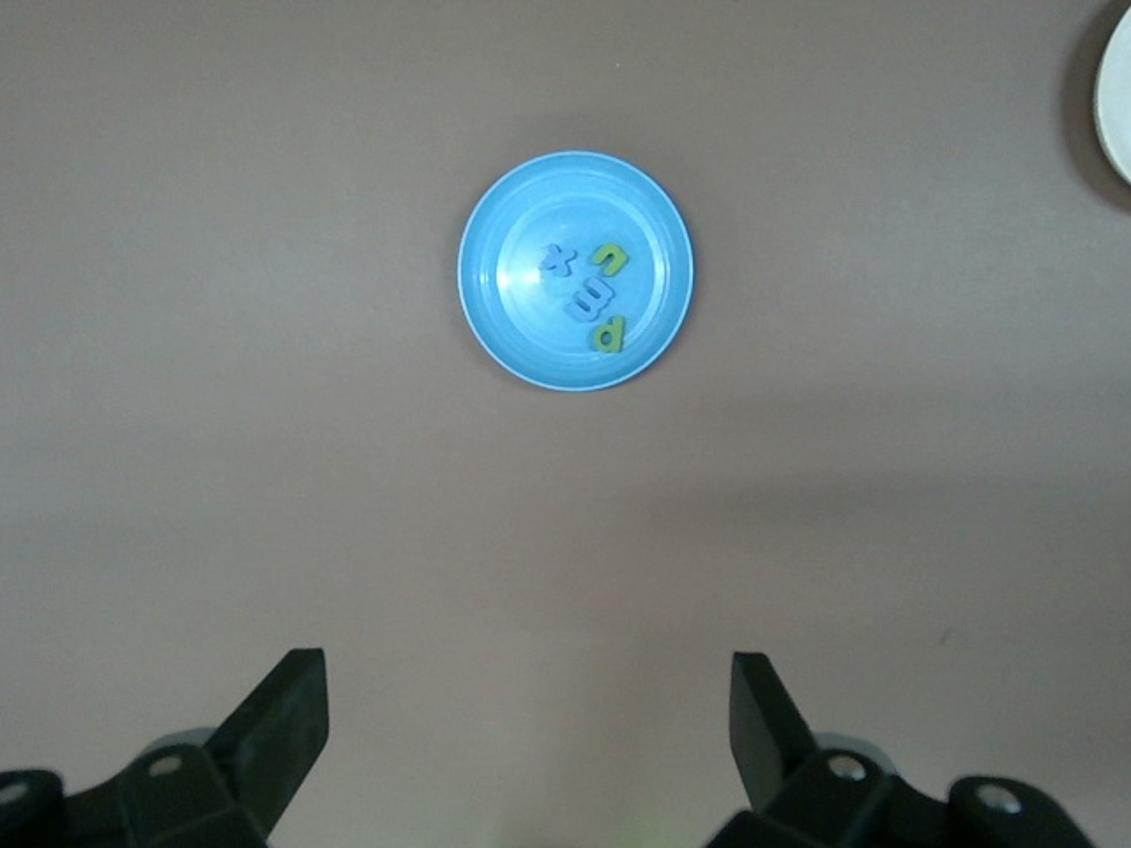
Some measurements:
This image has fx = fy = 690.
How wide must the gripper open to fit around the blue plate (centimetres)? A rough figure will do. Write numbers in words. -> Twenty centimetres.
